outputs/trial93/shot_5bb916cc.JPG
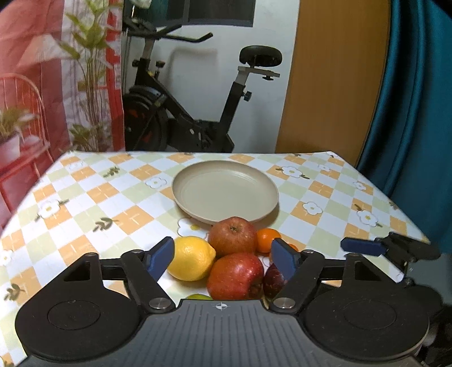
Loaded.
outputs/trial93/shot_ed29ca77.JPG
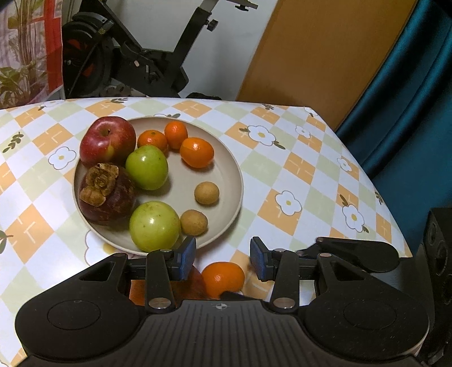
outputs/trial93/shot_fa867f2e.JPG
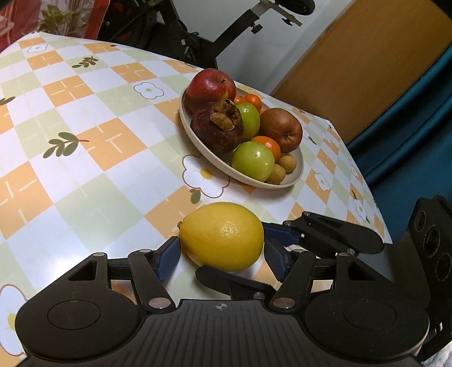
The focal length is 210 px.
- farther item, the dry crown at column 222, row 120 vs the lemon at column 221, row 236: the dry crown
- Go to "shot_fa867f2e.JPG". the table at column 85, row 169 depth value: 5.7 inches
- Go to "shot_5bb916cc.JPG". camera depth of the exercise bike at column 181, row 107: 40.0 inches
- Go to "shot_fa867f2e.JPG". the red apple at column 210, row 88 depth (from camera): 8.1 inches
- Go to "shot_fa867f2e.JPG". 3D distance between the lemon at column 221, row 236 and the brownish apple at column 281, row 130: 6.6 inches
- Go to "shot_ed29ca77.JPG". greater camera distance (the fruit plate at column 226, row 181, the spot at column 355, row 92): the spot at column 355, row 92
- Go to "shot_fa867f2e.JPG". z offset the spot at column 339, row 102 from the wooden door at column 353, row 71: 3.3 inches
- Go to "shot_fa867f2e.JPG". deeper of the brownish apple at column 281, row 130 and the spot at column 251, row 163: the brownish apple at column 281, row 130
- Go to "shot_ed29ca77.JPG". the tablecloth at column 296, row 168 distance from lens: 12.3 inches
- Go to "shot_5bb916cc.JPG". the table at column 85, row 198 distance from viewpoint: 13.0 inches
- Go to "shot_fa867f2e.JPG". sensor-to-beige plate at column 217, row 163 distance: 7.6 inches
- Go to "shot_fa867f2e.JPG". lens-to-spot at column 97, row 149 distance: 6.2 inches
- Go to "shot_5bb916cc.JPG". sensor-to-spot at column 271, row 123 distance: 45.8 inches
